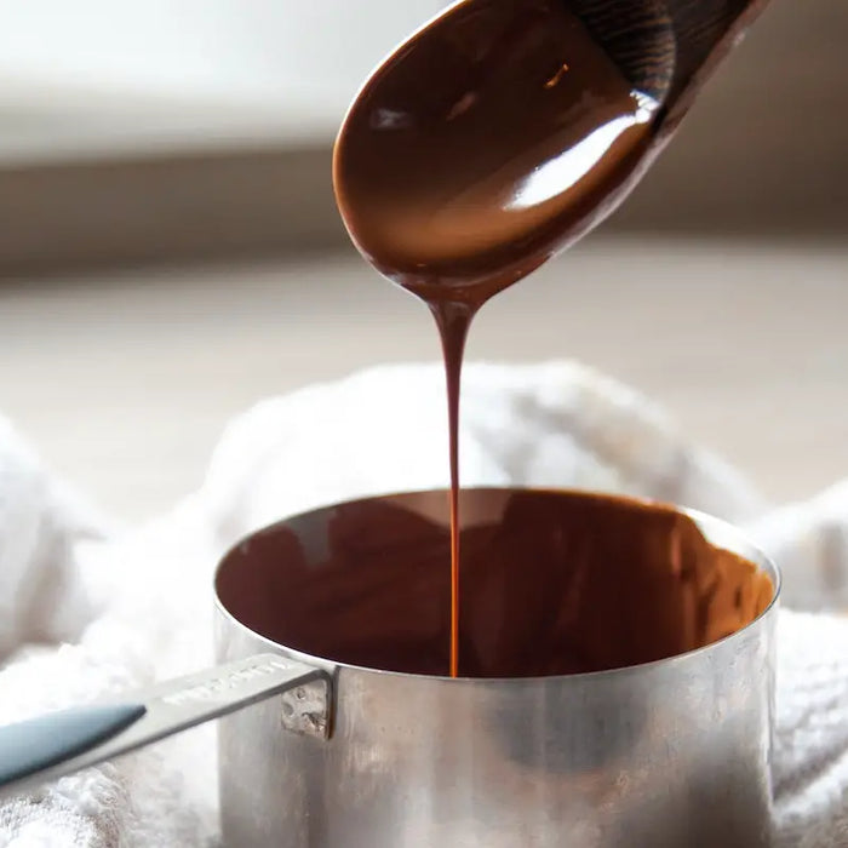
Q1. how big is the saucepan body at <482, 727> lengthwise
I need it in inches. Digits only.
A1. 3.2

